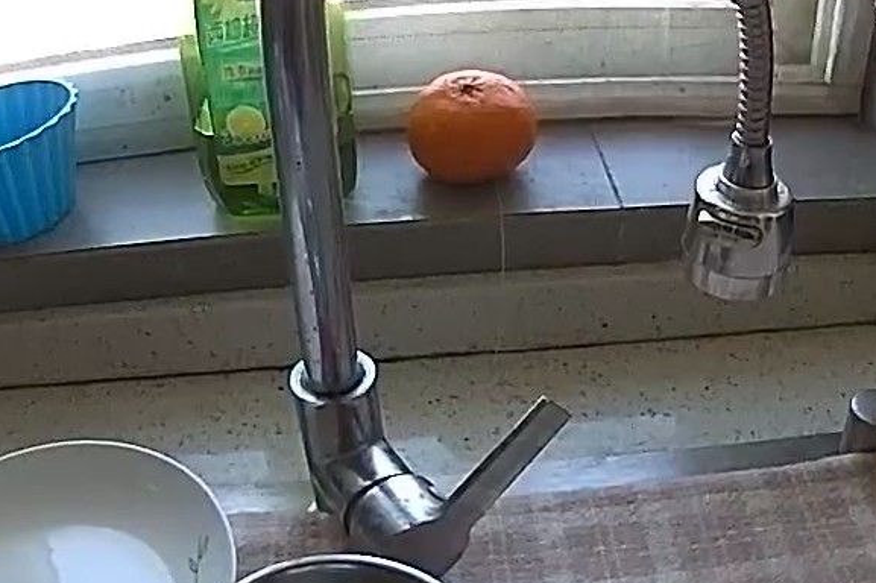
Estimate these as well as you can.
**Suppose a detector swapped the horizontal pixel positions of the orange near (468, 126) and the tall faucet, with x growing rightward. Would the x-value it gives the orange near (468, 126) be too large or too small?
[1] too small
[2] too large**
2

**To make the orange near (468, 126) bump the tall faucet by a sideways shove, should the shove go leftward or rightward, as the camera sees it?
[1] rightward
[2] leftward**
1

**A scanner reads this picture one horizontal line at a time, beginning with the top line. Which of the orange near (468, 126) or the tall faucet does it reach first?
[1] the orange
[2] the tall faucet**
1

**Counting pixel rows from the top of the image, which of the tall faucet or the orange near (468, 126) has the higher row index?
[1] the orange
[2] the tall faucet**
2

